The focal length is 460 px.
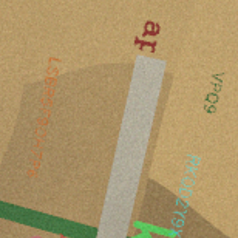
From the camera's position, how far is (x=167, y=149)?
0.564 ft

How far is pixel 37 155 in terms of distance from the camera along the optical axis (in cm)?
18.4

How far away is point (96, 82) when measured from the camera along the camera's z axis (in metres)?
0.176

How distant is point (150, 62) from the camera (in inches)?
6.71
